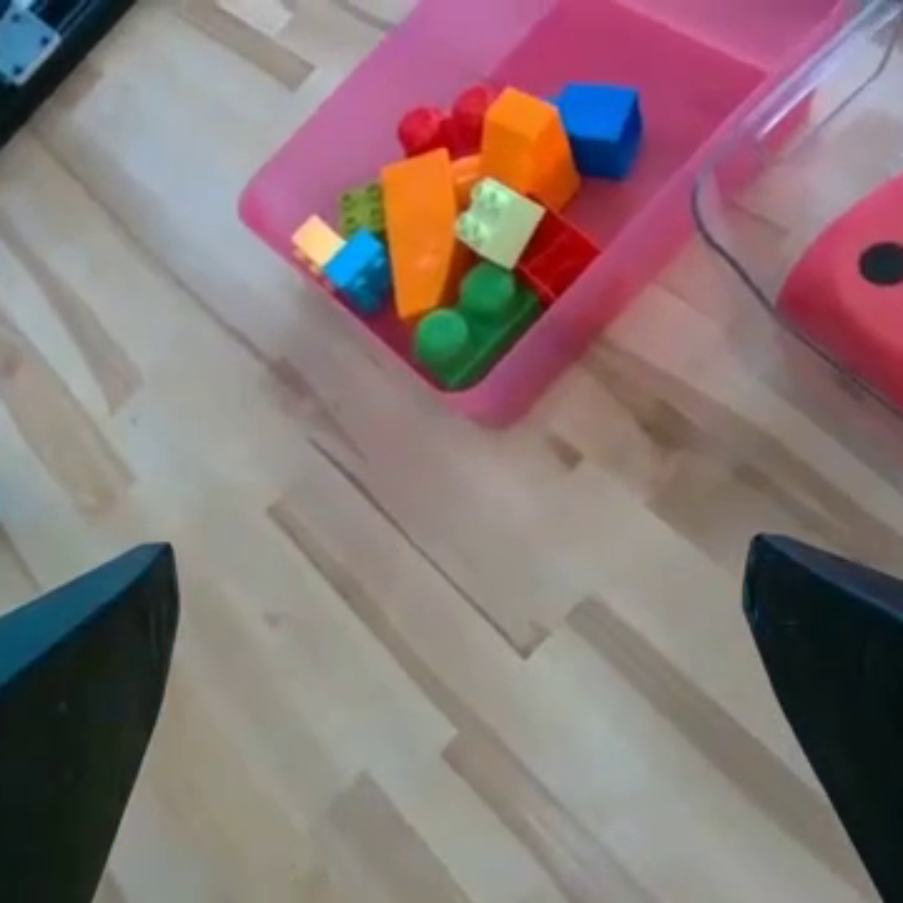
To approach the blue brick seen at (600, 111) from its side facing toward the gripper, should you come in from the right or left, in the camera's view? left
Sweeping your eyes across from the left edge, would the blue brick seen at (600, 111) be seen after or before the midpoint? after
